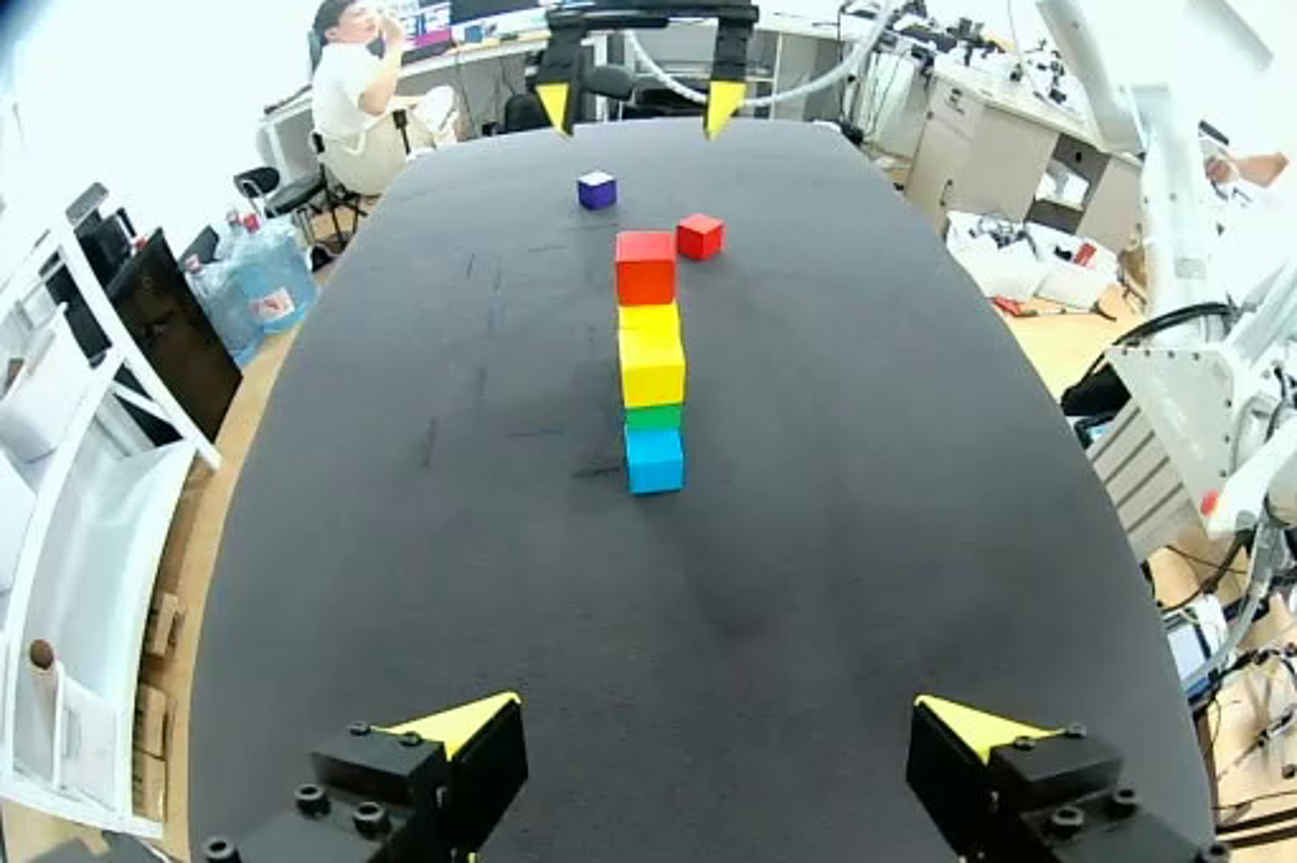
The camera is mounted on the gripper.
The width of the yellow cube at [653, 356] is 0.03 meters.
The segment joining the purple cube at [597, 191] and the red cube at [648, 262] has a length of 0.32 meters.
Between the red cube at [648, 262] and the purple cube at [597, 191], the greater distance from the camera belongs to the purple cube.
